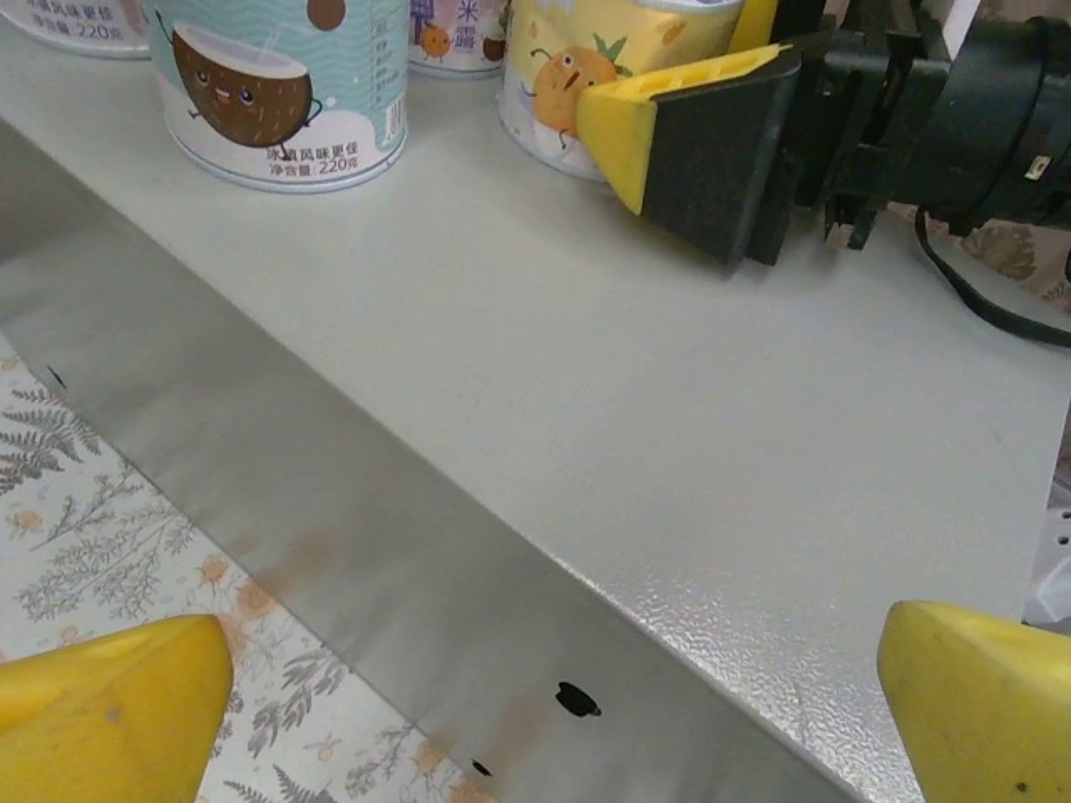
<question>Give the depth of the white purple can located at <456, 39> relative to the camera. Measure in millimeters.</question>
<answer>About 236 mm.</answer>
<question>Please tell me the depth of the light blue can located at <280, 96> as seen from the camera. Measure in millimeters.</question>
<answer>172 mm from the camera.</answer>
